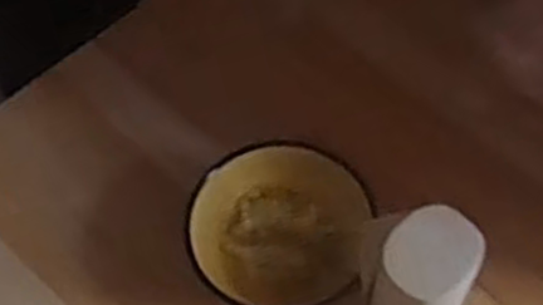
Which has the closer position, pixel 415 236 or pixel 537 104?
pixel 415 236

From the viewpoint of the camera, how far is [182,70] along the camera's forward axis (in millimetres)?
1019

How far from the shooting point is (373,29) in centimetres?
100.5

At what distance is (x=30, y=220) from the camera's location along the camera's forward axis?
37.26 inches

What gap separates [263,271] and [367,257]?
11.2cm

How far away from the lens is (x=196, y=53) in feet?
3.35

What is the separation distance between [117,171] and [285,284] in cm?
22.6

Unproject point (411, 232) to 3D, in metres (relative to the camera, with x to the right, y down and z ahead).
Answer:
(0.119, 0.068, 0.778)

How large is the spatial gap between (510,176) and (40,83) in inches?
20.36

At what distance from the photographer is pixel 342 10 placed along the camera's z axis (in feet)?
3.33

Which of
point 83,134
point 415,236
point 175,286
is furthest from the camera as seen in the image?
point 83,134

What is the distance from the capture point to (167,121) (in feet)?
3.28

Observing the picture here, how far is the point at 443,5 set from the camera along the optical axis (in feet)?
3.31

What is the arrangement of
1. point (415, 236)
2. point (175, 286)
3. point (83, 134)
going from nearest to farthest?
point (415, 236), point (175, 286), point (83, 134)

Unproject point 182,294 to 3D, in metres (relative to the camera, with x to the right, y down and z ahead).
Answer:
(-0.085, 0.136, 0.899)

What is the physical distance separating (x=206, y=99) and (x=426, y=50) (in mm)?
245

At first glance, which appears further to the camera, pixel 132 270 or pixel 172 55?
pixel 172 55

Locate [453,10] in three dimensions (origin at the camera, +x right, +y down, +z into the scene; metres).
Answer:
(0.201, -0.157, 1.004)

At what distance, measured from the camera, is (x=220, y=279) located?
2.801 ft

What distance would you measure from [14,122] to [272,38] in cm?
29.0

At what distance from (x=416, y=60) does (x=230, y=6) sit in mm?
216

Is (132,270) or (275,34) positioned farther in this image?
(275,34)

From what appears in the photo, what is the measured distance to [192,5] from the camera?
3.415 feet
